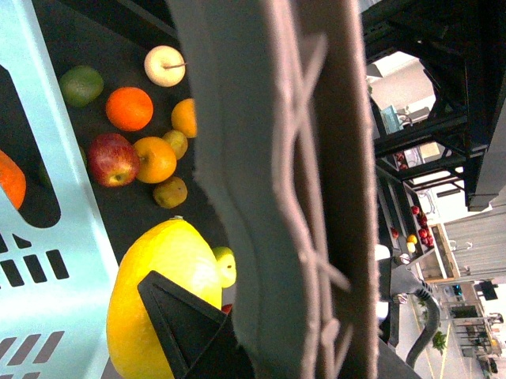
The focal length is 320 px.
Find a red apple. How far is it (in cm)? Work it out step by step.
Position in the image: (113, 159)
Opposite edges: (113, 133), (113, 186)
Size in the image = 186 − 133 = 53 px
Actual size ≈ 8.0 cm
Depth = focal length × actual size / size in the image = 320 × 8.0 / 53 = 48.3 cm
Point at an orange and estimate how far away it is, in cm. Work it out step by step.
Position in the image: (129, 106)
Opposite edges: (106, 109), (152, 109)
Size in the image = 152 − 106 = 46 px
Actual size ≈ 7.5 cm
Depth = focal length × actual size / size in the image = 320 × 7.5 / 46 = 52.2 cm
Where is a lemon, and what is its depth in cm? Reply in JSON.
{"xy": [175, 237], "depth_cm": 14.3}
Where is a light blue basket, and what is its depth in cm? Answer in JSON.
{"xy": [62, 328], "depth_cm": 22.8}
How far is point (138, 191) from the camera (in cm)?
55.4
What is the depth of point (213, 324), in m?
0.099
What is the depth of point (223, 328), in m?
0.071
